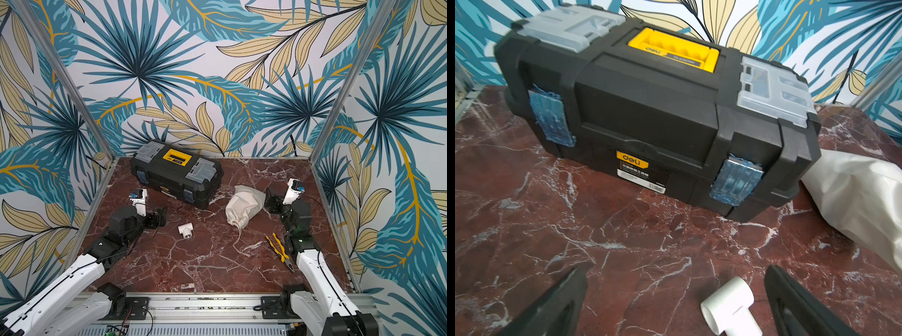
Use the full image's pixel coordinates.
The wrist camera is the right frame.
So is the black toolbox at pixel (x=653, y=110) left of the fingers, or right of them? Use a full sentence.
Relative to the end effector, the black toolbox at pixel (x=653, y=110) falls on the left.
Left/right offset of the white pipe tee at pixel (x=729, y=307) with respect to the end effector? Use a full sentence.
The lateral shift required before the jaws line up with the white pipe tee at pixel (x=729, y=307) is 65 mm to the right.
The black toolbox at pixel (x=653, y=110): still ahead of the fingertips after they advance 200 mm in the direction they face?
Nope
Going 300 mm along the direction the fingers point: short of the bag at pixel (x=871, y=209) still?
Nope
